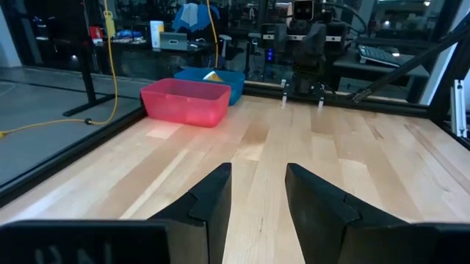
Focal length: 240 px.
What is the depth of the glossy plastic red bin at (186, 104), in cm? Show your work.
True size ~ 19.8 cm
Edge pixels: (141, 97), (228, 107)
Apparent size = sqrt((228 - 141)**2 + (107 - 97)**2) = 88 px
Depth = focal length * true size / apparent size = 240 * 19.8 / 88 = 54.0 cm
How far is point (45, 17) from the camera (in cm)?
199.6
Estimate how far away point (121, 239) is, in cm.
3.5
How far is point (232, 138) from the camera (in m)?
0.497
